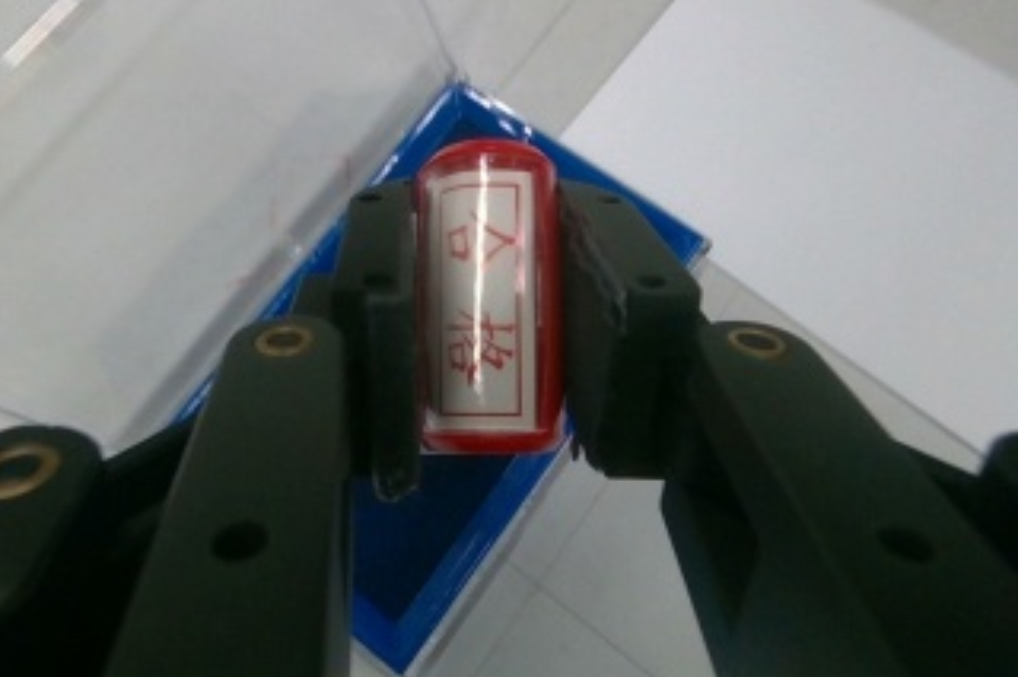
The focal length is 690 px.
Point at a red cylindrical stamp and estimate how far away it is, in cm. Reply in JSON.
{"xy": [488, 303], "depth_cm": 10.2}
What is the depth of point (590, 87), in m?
0.212
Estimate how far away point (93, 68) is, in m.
0.219
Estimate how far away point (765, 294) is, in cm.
19.4
